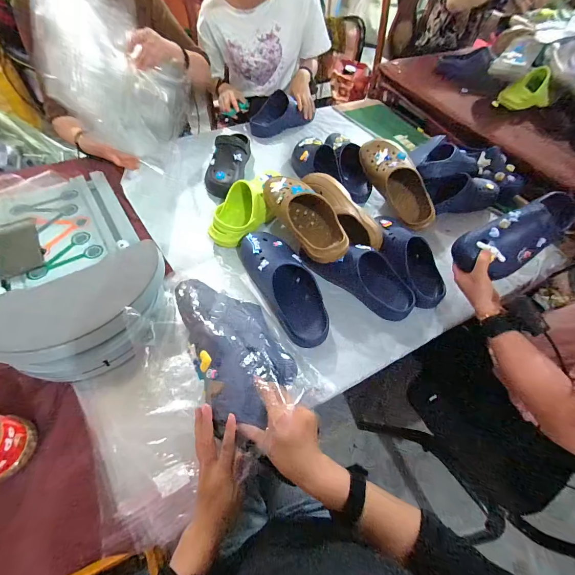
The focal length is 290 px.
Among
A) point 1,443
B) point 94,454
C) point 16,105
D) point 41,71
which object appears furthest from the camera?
point 16,105

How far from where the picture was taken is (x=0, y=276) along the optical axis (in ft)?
1.858

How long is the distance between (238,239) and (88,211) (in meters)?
0.355

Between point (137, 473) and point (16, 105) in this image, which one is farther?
point (16, 105)

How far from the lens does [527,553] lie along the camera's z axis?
0.868 metres

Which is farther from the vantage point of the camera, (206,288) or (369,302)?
(369,302)

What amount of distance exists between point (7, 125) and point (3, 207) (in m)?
0.731

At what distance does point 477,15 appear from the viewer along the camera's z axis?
1184mm

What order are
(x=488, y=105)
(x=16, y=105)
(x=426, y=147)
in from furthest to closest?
1. (x=16, y=105)
2. (x=488, y=105)
3. (x=426, y=147)

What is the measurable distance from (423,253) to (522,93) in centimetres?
71.8

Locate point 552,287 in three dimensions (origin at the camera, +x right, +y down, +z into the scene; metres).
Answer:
(0.947, -0.001, 1.033)

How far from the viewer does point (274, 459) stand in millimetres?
376

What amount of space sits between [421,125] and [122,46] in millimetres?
985

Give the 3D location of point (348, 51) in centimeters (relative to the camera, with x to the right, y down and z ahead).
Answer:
(29.7, -114.3, 140.1)

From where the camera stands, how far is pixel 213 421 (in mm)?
407

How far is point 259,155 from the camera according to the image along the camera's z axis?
93.6cm

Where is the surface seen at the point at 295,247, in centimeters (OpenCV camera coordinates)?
(2.1, -9.7, 71.0)

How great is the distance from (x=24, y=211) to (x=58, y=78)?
0.296 metres

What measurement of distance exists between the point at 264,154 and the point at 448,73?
746mm

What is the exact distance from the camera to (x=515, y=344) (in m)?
0.506

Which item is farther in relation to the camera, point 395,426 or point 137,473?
point 395,426

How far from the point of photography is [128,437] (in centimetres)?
47.5

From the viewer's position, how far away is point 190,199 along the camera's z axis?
81.8 cm
